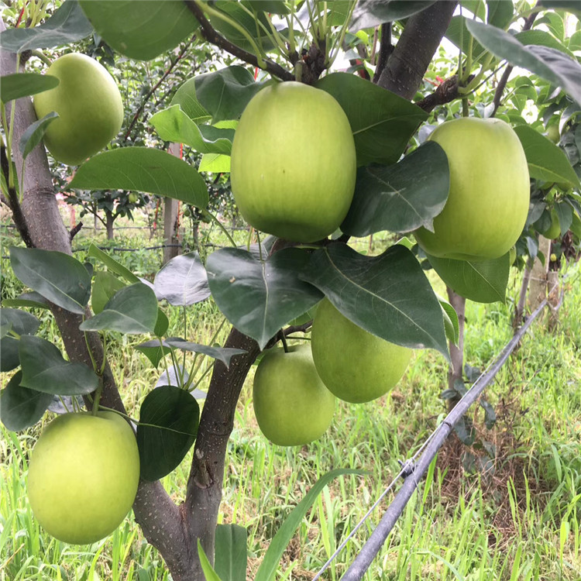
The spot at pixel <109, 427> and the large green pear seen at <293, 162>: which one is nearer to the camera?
The large green pear seen at <293, 162>.
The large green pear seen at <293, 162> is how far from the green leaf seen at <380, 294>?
~0.101 m.
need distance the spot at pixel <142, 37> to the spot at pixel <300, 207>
~0.144 m.
